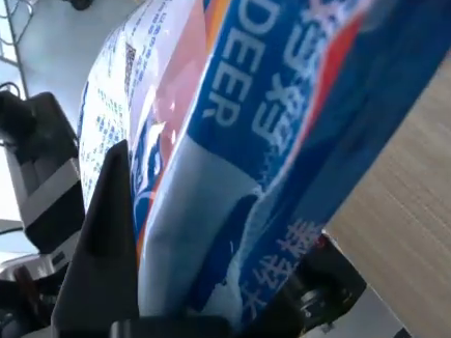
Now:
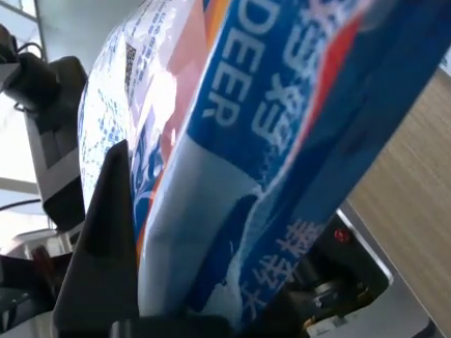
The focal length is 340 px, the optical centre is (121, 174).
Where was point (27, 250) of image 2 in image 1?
[10, 273]
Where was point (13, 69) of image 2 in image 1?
out of view
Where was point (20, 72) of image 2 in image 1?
out of view
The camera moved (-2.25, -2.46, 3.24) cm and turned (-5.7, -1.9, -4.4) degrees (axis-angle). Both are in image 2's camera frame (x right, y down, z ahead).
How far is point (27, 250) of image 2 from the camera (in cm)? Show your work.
Same point in image 1: (10, 273)
Lens distortion: small
Corrected for the turn = (10, 273) rotated by (5.7, 1.9, 4.4) degrees = (19, 228)
Disparity in y = 228 - 250 = -22 px
Pixels from centre = 228 - 174 = 54 px
Depth = (focal length * move down - pixels from centre * move ahead) / disparity = (340 * (-2.46) - 54 * 3.24) / (-22) = (-836.4 - 174.96) / (-22) = -1011.36 / (-22) = 46.0 cm
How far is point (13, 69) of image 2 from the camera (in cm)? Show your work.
Same point in image 1: out of view, so can't triangulate
Depth by eye ≈ 49.9 cm
